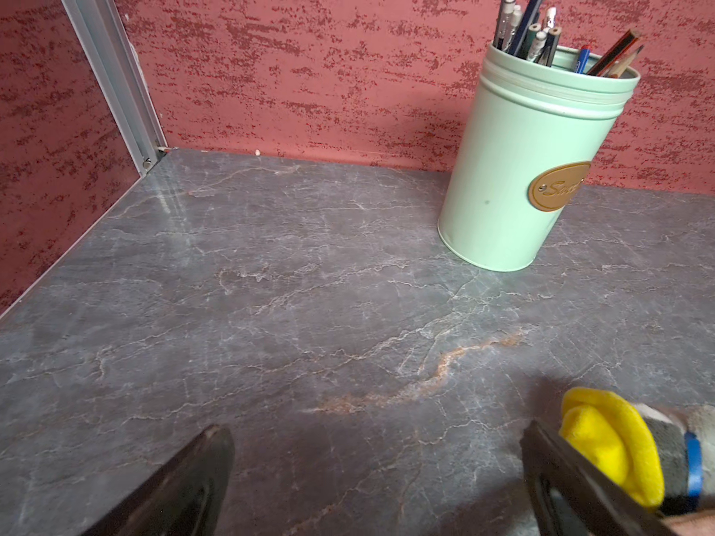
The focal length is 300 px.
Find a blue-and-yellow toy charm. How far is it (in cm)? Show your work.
Location: (645, 458)
Endpoints: (659, 510), (674, 409)
Span in pixels = sqrt((674 - 659)^2 + (510 - 409)^2) = 102 px
Actual span ≈ 4.7 cm
Distance = focal length * actual span / span in pixels = 300 * 4.7 / 102 = 13.8 cm
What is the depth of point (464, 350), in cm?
22.6
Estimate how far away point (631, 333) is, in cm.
25.4
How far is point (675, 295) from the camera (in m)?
0.29
